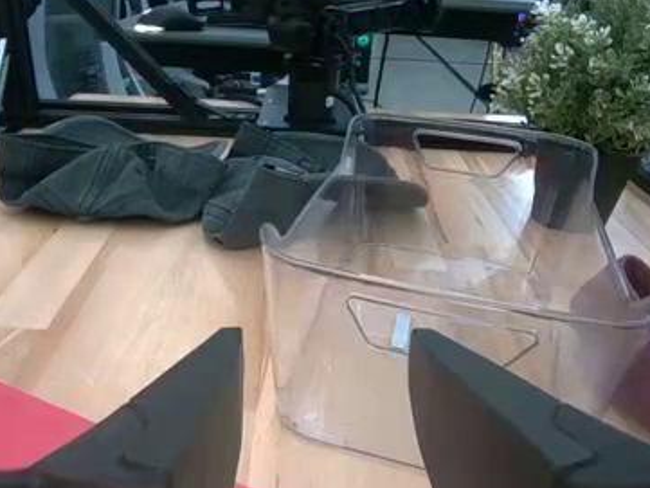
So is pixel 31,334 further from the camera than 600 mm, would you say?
No

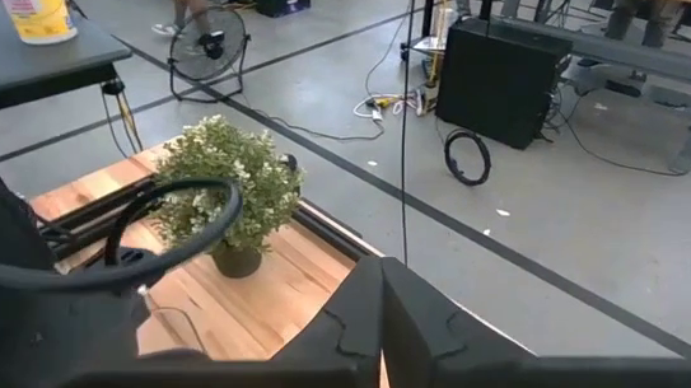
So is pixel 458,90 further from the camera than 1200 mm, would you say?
Yes

